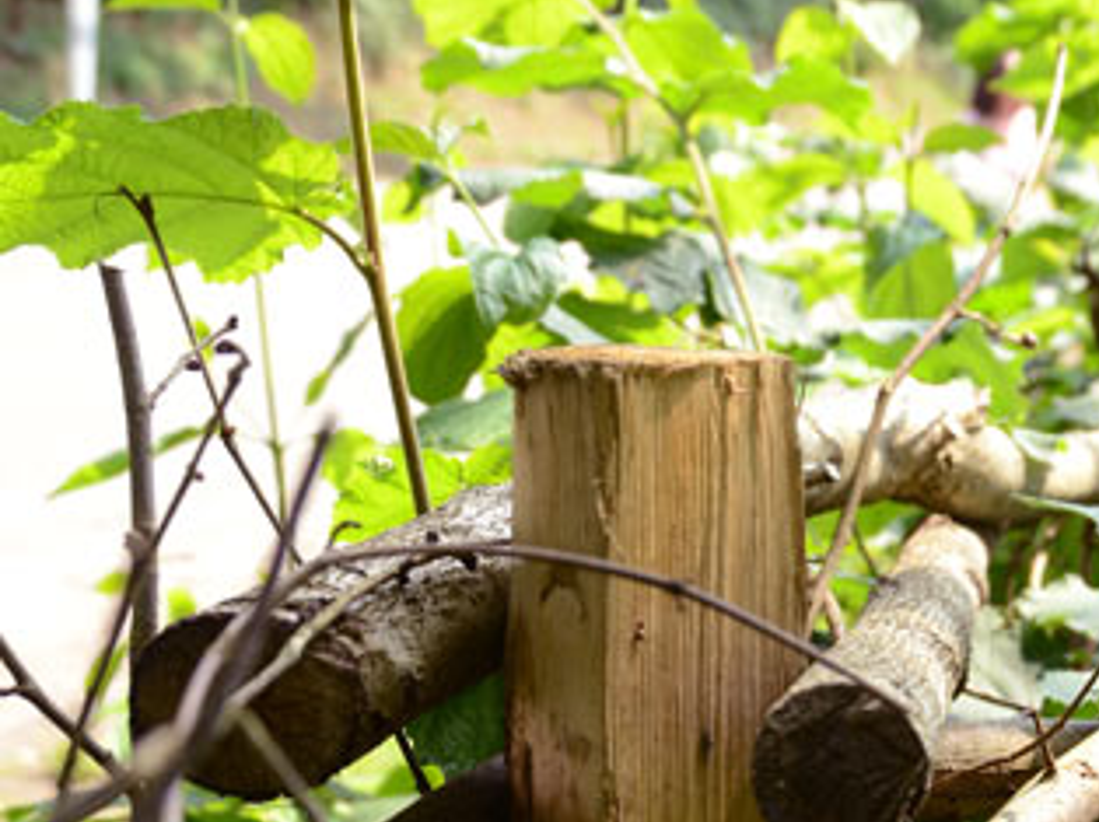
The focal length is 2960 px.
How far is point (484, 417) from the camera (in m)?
1.246
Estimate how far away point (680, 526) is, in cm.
86.4
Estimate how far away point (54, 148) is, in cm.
95.5
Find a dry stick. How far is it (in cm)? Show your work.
Location: (929, 344)
Endpoints: (810, 624), (1062, 50)
Apparent span = √((1062 − 810)² + (624 − 50)²) = 627 px
Real span ≈ 22.6 cm
Distance from the camera = focal length × real span ÷ apparent span = 2960 × 22.6 ÷ 627 = 106.7 cm
